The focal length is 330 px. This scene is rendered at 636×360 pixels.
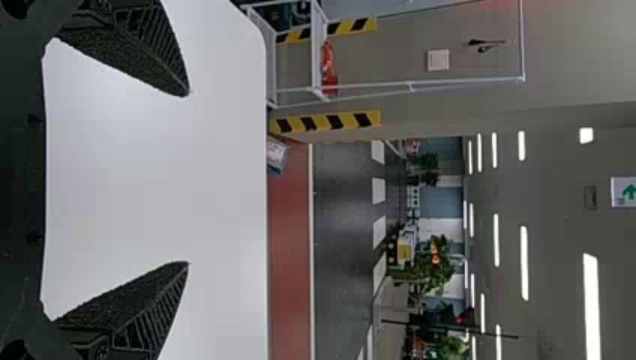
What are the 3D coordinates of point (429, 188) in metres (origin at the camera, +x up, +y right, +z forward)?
(-0.285, 3.316, 9.650)

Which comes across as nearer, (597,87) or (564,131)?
(597,87)

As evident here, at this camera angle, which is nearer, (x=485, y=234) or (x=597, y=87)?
(x=597, y=87)

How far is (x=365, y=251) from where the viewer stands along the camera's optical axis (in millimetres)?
5844

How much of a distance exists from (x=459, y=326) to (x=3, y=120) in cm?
695.4

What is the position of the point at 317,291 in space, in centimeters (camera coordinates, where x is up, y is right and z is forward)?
(-115.5, -0.9, 331.4)

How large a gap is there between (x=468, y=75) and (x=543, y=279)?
4247mm

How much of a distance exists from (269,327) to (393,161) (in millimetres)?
8367

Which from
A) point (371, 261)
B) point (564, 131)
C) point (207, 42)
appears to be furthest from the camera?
point (371, 261)

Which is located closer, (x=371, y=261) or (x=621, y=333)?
(x=621, y=333)

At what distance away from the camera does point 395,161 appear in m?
10.260

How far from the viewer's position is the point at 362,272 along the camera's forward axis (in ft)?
18.102

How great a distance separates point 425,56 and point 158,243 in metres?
2.037

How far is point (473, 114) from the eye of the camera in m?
1.927

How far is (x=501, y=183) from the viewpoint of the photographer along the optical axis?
7.302m

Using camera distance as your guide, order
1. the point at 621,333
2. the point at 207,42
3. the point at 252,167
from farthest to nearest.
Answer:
the point at 621,333 > the point at 252,167 > the point at 207,42

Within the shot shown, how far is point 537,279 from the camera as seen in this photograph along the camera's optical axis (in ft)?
16.438

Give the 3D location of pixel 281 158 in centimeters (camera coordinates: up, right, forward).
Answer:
(14.0, -25.3, 223.4)

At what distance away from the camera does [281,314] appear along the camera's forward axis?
8.180 ft

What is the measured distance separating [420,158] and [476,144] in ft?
5.395

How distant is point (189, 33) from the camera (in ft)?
1.383

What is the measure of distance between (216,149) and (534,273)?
19.906 feet

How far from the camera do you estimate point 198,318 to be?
0.429 meters
